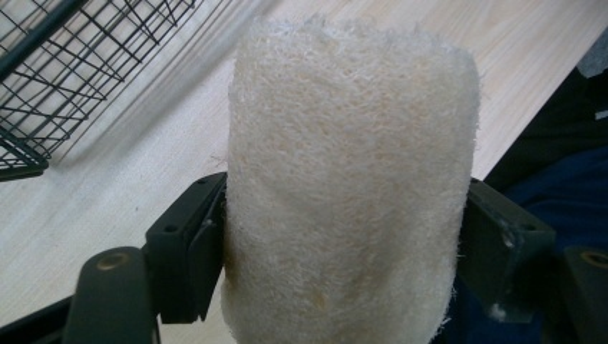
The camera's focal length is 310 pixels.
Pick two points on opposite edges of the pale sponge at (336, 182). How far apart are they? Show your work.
Physical span ~ 5.6 cm
Edges: (228, 178), (466, 187)
Apparent span = sqrt((466 - 228)**2 + (187 - 178)**2) = 238 px
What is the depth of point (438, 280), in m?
0.07
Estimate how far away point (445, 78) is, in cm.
6.1
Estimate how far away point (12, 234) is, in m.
0.16
